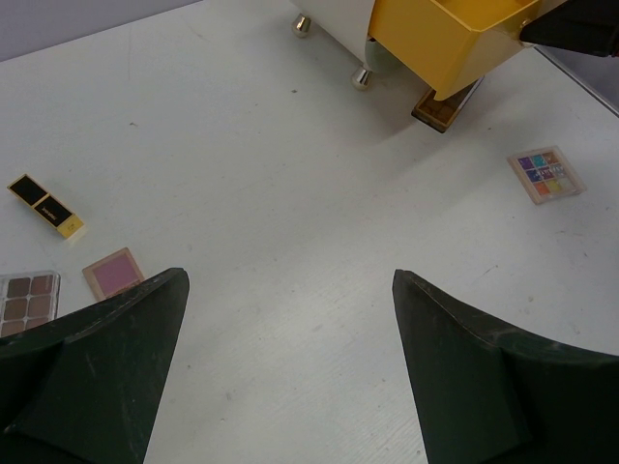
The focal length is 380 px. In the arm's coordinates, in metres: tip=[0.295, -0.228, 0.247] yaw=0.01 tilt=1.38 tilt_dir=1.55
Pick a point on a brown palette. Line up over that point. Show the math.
Brown palette: at (29, 295)
Spot straight below the gripper: (268, 370)
Gap right in the image ~ -0.227 m
Gap up in the image ~ 0.060 m
Image right, in the arm's axes = (cos(yaw), sin(yaw)) = (cos(0.01), sin(0.01)) = (1.000, 0.010)
Image up, in the arm's axes = (-sin(yaw), cos(yaw)) = (-0.010, 1.000)
Move = gap right * image right + gap up * image up = -0.227 * (1.000, 0.010) + 0.060 * (-0.010, 1.000) = (-0.228, 0.058) m
Target = tip + move = (0.295, -0.228) + (-0.228, 0.058) = (0.067, -0.170) m
Length of the move = sqrt((-0.228)**2 + 0.058**2) = 0.235 m
Lined up before the move (within 0.02 m)? 0.235 >= 0.02, so no
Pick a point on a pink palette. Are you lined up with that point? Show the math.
Pink palette: at (117, 273)
Spot straight below the gripper: (268, 370)
Gap right in the image ~ -0.151 m
Gap up in the image ~ 0.087 m
Image right, in the arm's axes = (cos(yaw), sin(yaw)) = (cos(0.01), sin(0.01)) = (1.000, 0.010)
Image up, in the arm's axes = (-sin(yaw), cos(yaw)) = (-0.010, 1.000)
Move = gap right * image right + gap up * image up = -0.151 * (1.000, 0.010) + 0.087 * (-0.010, 1.000) = (-0.152, 0.085) m
Target = tip + move = (0.295, -0.228) + (-0.152, 0.085) = (0.143, -0.143) m
Length of the move = sqrt((-0.152)**2 + 0.085**2) = 0.174 m
Lined up (within 0.02 m)? 0.174 >= 0.02, so no
